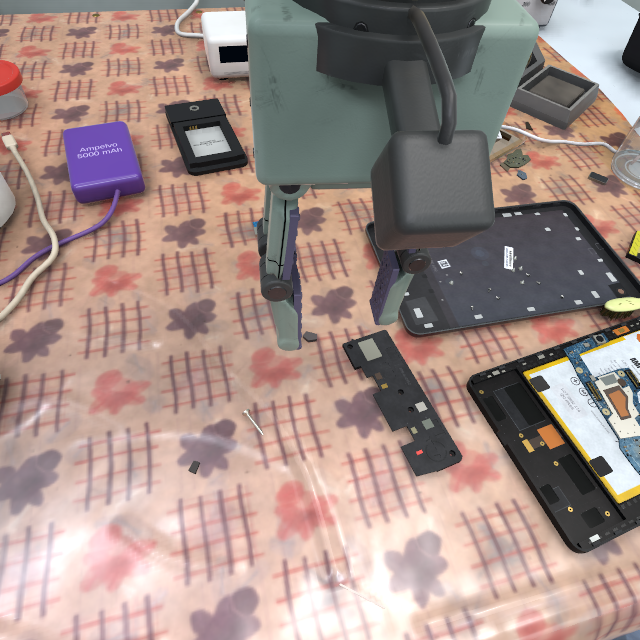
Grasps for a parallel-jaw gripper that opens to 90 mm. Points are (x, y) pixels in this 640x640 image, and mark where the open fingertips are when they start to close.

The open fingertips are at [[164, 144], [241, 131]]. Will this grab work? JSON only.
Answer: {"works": true}

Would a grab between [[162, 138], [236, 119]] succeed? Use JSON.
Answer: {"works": true}

